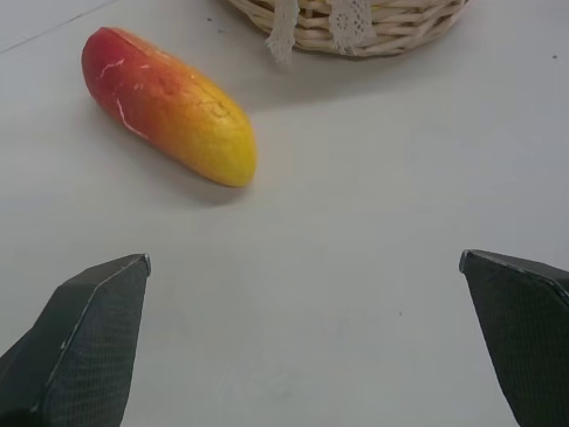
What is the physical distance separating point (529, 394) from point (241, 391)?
0.128 meters

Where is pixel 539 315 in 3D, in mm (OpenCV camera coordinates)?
(42, 17, 77)

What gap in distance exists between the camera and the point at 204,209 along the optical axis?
243mm

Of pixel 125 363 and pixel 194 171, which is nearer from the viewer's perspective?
pixel 125 363

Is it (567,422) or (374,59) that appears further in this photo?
(374,59)

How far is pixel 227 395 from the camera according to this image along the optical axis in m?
0.182

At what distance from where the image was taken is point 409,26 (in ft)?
0.936

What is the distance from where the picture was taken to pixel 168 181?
25.2 centimetres

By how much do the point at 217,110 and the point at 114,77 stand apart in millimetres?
65

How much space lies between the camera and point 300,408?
0.183 meters

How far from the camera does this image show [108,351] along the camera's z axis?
72 millimetres

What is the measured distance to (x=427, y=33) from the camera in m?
0.295

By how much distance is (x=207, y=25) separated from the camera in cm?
32.6

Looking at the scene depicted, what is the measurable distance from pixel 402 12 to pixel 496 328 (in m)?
0.234

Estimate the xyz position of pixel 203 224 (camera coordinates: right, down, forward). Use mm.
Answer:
(-42, 6, 238)

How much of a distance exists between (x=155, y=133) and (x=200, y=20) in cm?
12.8

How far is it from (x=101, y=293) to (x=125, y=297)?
1.2 centimetres

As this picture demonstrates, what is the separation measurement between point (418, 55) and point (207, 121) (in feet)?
0.563

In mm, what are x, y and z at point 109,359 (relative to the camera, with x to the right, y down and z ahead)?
(-28, 24, 72)

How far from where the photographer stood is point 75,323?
0.063 m
